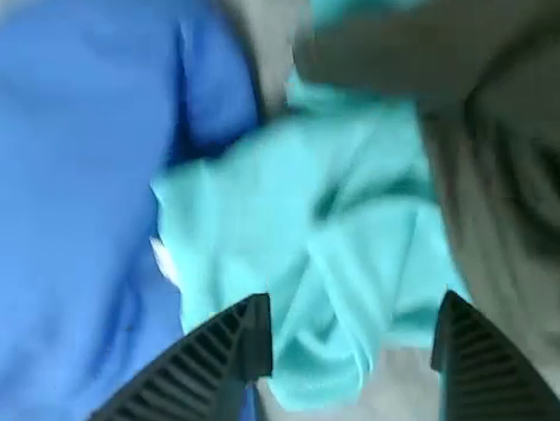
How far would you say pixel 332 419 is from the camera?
0.880 ft

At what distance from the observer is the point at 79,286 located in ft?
0.78

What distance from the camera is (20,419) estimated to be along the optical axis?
0.27m

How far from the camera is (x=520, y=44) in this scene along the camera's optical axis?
0.20 m

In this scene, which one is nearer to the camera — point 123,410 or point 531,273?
point 123,410

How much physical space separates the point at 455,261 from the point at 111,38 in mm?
158

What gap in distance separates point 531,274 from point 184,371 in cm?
15.7

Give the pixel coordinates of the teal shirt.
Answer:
(317,240)

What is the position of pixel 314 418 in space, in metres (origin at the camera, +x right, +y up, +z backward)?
(0.017, -0.104, -0.270)

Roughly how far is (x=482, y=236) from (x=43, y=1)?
19.3 centimetres

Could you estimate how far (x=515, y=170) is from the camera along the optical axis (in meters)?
0.21

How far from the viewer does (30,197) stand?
22.8 centimetres

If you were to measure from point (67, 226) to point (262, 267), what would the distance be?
8.5 cm

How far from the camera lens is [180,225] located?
8.33 inches

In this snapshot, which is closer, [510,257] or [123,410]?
[123,410]

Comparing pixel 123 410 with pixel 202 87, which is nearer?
pixel 123 410

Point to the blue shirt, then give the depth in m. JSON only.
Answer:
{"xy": [55, 218], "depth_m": 0.230}

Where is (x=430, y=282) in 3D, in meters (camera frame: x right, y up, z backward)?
(0.063, -0.030, -0.222)

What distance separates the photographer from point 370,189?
0.680 ft
